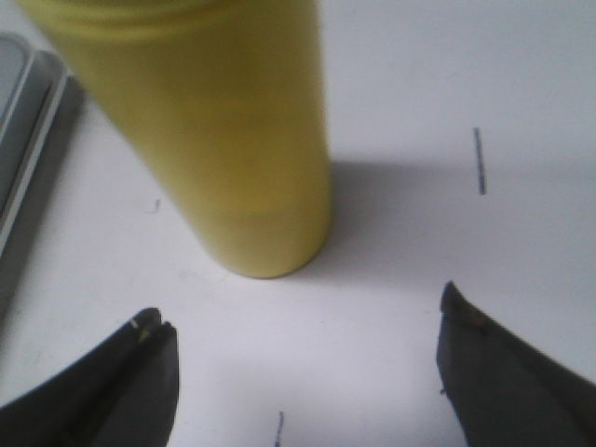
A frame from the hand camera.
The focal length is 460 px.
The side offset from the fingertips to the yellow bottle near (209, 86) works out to 0.8 in to the left.
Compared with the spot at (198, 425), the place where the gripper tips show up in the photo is higher.
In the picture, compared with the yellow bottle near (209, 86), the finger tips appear lower.
